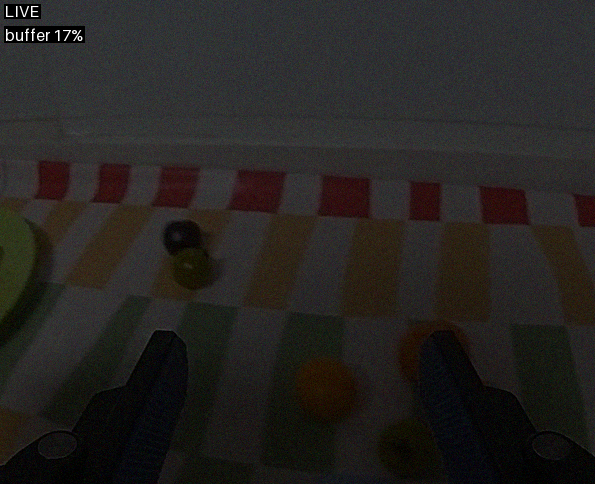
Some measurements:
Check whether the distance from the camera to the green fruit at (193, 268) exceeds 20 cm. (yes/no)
Yes

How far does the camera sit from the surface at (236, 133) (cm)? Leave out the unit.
46.4

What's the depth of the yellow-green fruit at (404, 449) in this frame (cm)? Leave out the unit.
24.6

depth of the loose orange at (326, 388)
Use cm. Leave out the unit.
27.5

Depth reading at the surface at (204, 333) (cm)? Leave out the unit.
34.1

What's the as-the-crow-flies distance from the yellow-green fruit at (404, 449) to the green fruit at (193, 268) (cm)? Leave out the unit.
19.1

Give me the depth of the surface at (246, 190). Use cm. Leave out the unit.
46.1

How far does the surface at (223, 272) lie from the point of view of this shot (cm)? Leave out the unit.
38.9

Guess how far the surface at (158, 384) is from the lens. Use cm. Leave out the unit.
10.3

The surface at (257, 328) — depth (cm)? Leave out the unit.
34.3

